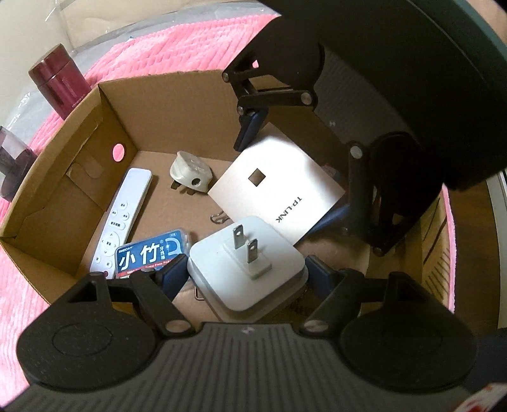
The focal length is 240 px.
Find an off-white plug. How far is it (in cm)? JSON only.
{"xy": [190, 171], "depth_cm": 22.9}
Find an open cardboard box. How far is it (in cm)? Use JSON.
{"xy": [177, 111], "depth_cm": 23.1}
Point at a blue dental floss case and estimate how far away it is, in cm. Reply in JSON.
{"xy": [152, 254], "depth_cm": 20.0}
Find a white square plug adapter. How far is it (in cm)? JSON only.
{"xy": [247, 254], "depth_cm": 12.2}
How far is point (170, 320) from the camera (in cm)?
6.3
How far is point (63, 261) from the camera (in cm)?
21.1
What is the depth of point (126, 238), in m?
0.235
